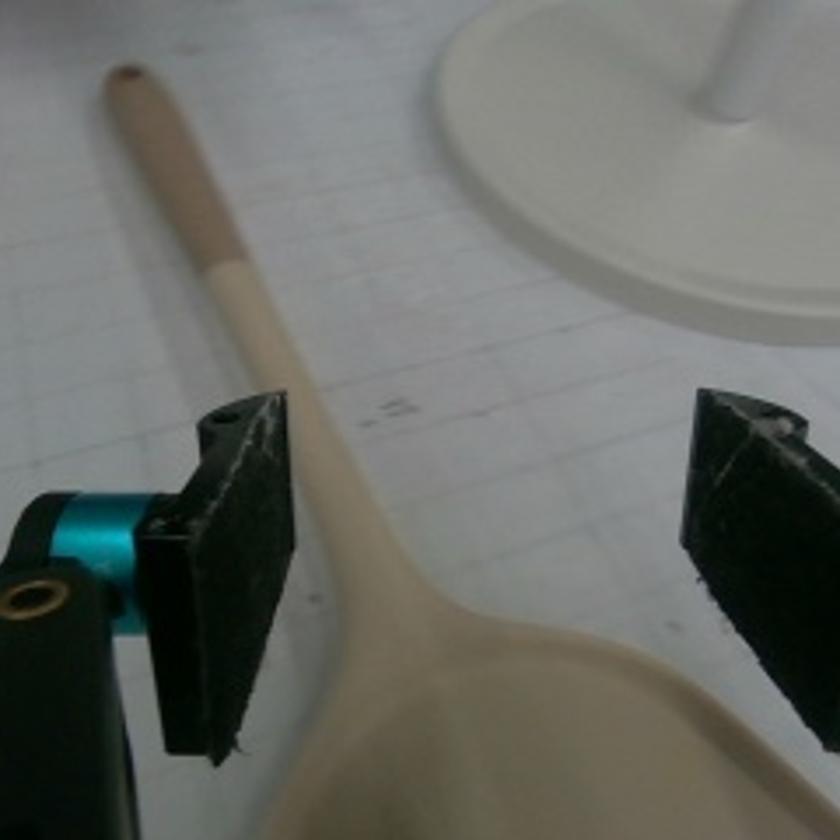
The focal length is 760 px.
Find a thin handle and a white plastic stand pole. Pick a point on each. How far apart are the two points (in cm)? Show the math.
Thin handle: at (379, 582), depth: about 16.8 cm
White plastic stand pole: at (754, 43), depth: about 24.9 cm
Gap across the image: about 20.0 cm
Depth gap = 24.9 - 16.8 = 8.1 cm
Total distance = sqrt(gap across the image^2 + depth gap^2) = sqrt(20.0^2 + 8.1^2) = 21.6 cm
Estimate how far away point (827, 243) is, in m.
0.235
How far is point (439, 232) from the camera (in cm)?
24.0
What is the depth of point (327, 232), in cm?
23.6
